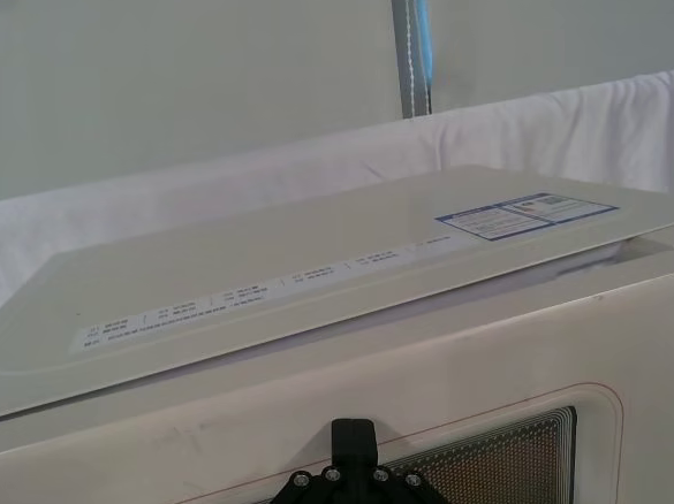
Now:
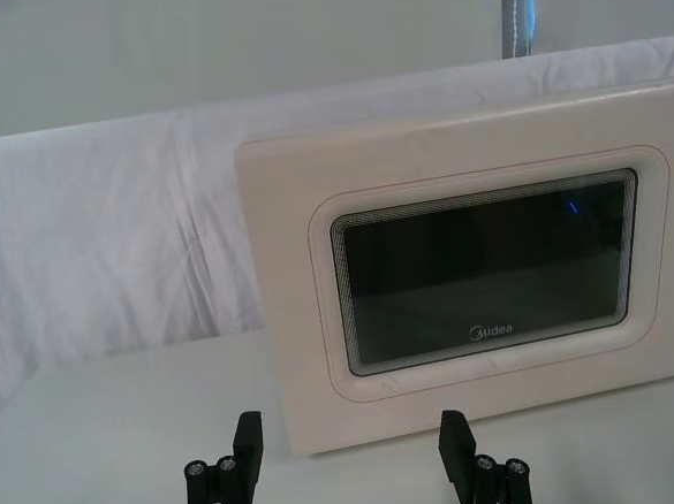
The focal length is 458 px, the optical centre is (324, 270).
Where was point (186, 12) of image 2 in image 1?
[5, 54]
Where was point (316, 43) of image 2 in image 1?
[181, 89]
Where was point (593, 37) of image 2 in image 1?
[495, 75]
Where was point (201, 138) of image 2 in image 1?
[4, 245]
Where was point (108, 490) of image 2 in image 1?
out of view
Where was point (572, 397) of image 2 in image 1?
out of view
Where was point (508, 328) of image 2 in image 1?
out of view
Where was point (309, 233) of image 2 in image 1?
out of view
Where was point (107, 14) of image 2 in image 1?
out of view
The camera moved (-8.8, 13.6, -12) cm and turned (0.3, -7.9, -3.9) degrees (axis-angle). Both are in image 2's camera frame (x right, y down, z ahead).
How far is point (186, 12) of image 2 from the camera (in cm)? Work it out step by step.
Match in image 1: (5, 54)
Lens distortion: small
With the camera's turn undone = (5, 54) rotated by (-0.3, 7.9, 3.9) degrees = (105, 56)
Disparity in x = 105 − 186 = -81 px
Pixels from centre = 105 − 324 = -219 px
Depth = (focal length × move right − pixels from centre × move ahead) ÷ disparity = (458 × (-8.8) − (-219) × (-12)) ÷ (-81) = (-4030.4 − 2628) ÷ (-81) = -6658.4 ÷ (-81) = 82.2 cm
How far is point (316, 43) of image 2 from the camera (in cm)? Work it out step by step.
Match in image 1: (181, 89)
Lens distortion: small
With the camera's turn undone = (181, 89) rotated by (-0.3, 7.9, 3.9) degrees = (260, 90)
Disparity in x = 260 − 316 = -56 px
Pixels from centre = 260 − 324 = -64 px
Depth = (focal length × move right − pixels from centre × move ahead) ÷ disparity = (458 × (-8.8) − (-64) × (-12)) ÷ (-56) = (-4030.4 − 768) ÷ (-56) = -4798.4 ÷ (-56) = 85.7 cm
